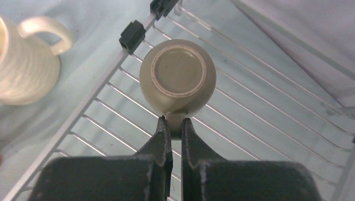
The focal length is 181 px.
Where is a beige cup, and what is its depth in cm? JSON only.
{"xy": [178, 78], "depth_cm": 13.3}
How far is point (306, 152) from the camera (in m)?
0.276
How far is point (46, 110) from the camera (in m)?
0.252
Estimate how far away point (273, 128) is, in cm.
27.8
